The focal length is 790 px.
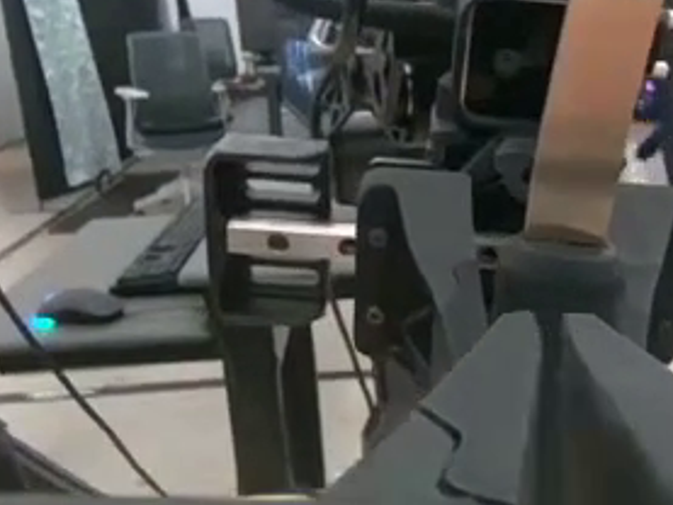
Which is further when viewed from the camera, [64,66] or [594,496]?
[64,66]

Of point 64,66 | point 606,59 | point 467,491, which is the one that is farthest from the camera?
point 64,66

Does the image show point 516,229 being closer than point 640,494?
No

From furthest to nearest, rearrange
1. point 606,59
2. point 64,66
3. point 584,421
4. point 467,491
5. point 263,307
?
point 64,66
point 263,307
point 606,59
point 584,421
point 467,491

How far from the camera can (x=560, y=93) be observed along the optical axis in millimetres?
150

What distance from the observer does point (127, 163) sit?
538.2 cm

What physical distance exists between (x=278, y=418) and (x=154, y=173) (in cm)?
433.0

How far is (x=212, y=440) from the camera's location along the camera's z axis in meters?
2.62

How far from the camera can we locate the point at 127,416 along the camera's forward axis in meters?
2.84

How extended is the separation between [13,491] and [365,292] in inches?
18.01

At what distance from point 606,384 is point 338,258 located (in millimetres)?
155

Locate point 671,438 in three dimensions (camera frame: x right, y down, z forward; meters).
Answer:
(0.030, 0.017, 0.068)

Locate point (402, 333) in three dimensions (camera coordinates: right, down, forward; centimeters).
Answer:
(1.9, 2.2, 21.8)

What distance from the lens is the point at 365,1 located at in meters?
0.21

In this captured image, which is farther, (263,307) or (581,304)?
(263,307)

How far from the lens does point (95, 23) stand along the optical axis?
5218 mm

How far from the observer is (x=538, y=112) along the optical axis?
22.4cm

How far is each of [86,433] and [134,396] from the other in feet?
0.85

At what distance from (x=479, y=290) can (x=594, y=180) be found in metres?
0.04

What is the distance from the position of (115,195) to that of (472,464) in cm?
527.4

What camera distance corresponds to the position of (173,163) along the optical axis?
5.16m

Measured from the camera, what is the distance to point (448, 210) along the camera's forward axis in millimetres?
202

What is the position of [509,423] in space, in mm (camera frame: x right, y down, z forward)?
(16, 16, 74)
